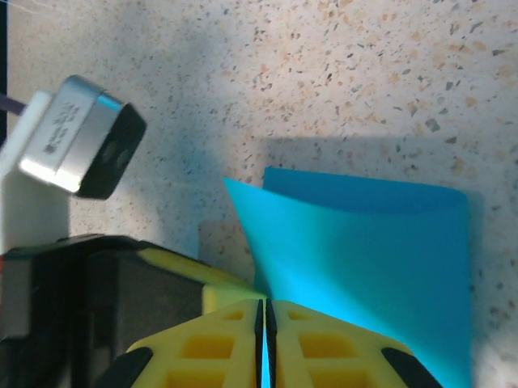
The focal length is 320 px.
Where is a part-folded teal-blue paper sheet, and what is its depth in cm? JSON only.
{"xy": [367, 252], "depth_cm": 10.9}
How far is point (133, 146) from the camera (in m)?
0.146
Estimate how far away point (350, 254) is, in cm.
11.3
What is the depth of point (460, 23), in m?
0.097
